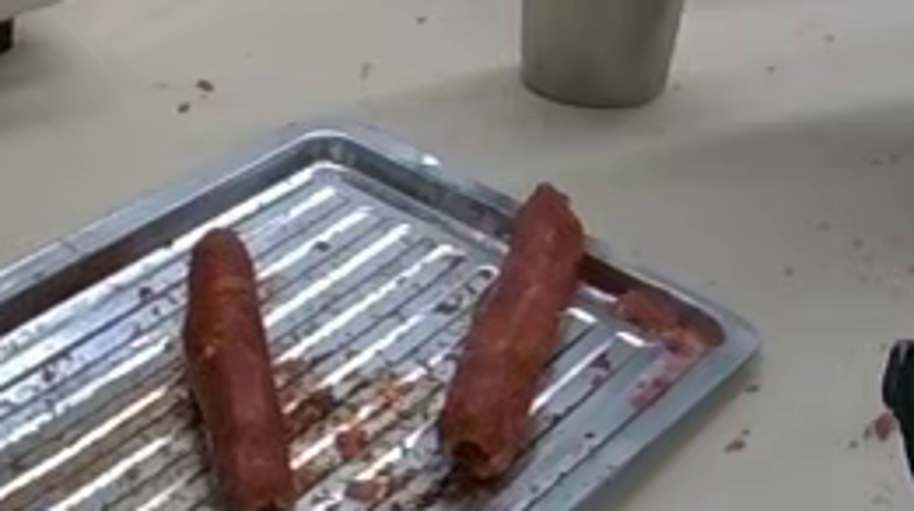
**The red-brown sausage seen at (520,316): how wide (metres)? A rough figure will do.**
Probably around 0.02 metres.

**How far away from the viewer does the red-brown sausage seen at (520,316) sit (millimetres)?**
Roughly 301 millimetres.

